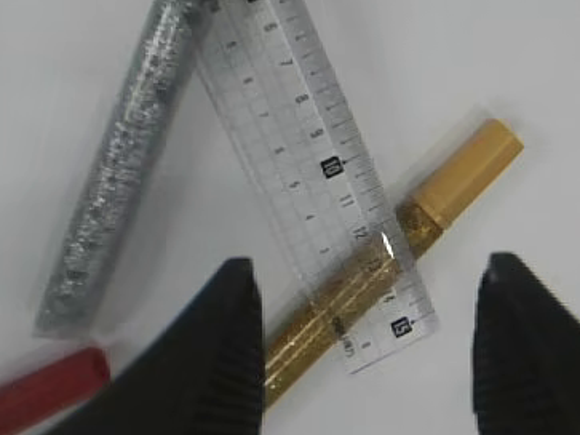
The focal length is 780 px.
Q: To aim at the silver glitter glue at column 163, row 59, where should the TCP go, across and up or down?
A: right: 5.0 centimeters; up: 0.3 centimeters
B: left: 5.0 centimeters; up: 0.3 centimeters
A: B
